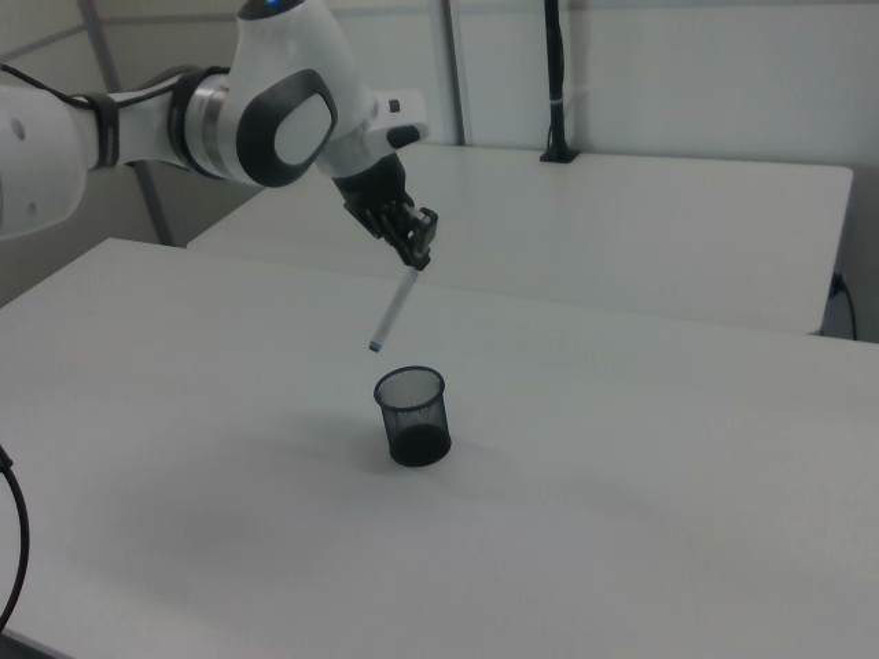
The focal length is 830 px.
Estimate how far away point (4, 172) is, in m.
0.56
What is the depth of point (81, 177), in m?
0.61
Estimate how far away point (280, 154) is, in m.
0.74
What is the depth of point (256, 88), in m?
0.73
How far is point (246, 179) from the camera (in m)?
0.76
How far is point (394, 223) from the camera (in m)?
0.94
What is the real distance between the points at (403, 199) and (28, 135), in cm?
41.7
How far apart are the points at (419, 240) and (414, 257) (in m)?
0.05
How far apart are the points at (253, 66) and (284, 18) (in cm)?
5.0
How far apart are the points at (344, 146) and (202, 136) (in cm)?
14.1
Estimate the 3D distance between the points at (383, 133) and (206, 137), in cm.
17.7
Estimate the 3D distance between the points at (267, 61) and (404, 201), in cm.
23.1
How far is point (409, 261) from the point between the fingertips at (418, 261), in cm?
1.0
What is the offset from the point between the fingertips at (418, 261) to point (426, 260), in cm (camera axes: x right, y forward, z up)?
1.0, -2.0, 0.0
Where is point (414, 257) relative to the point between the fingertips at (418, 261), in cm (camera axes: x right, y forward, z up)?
-0.4, -3.0, 0.2
